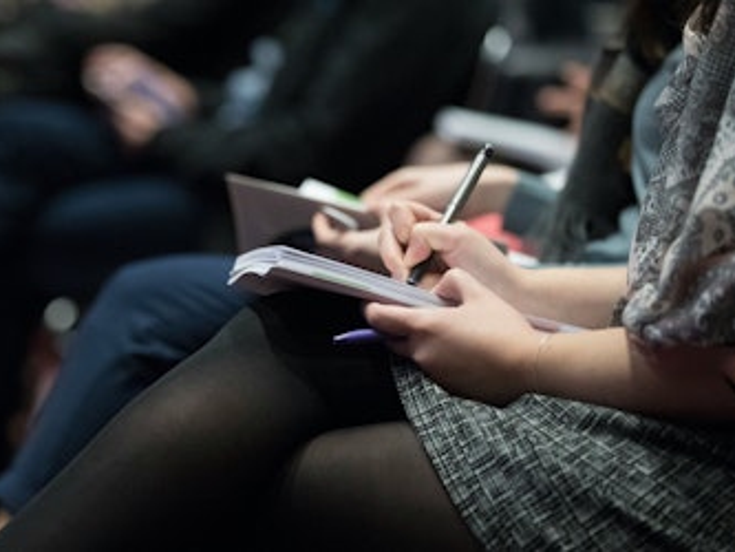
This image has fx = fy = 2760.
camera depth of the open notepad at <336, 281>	2.0m
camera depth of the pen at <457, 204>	2.2m
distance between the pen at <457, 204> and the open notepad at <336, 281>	0.2m
